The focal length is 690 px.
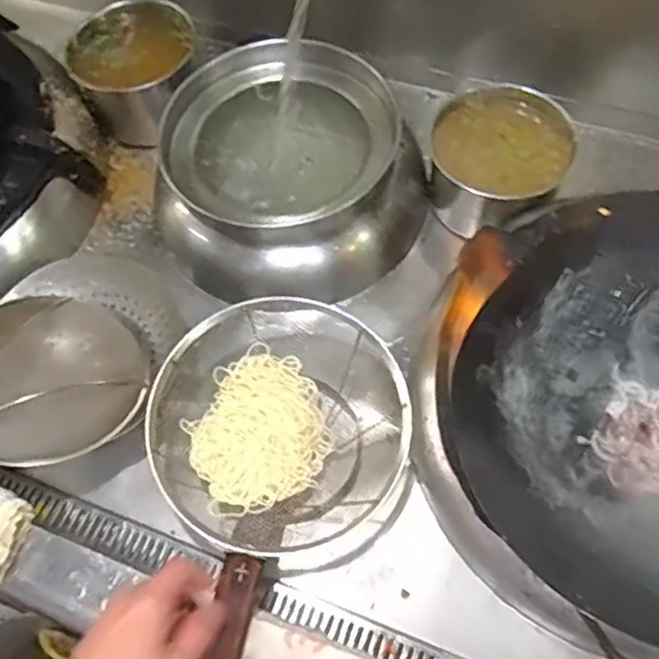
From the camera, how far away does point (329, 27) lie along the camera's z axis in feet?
4.03

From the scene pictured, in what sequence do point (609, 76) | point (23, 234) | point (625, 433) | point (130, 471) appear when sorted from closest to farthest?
point (625, 433) → point (130, 471) → point (23, 234) → point (609, 76)

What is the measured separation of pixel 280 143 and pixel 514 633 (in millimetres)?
640

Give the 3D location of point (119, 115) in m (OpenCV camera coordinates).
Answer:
(-0.318, -0.323, 1.040)

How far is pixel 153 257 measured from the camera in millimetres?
984

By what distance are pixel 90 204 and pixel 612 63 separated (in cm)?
86.9

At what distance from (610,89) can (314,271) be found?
0.63m

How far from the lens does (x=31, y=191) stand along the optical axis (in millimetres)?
912

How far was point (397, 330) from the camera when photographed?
0.90m

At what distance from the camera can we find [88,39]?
1009mm

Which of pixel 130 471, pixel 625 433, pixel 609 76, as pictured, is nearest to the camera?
pixel 625 433

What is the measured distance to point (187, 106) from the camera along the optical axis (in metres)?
0.94

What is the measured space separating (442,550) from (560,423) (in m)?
0.20

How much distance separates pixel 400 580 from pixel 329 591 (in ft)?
0.26

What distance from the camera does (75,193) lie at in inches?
38.42

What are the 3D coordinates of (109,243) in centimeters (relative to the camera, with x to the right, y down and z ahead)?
(-31.3, -12.3, 97.5)

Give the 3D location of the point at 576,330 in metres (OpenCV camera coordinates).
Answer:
(0.277, 0.002, 0.770)

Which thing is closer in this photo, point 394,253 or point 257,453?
point 257,453

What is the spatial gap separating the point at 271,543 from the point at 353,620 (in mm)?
121

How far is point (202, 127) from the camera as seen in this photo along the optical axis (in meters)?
0.94

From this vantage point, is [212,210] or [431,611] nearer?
[431,611]

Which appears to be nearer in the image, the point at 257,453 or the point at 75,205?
the point at 257,453

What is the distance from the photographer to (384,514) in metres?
0.80
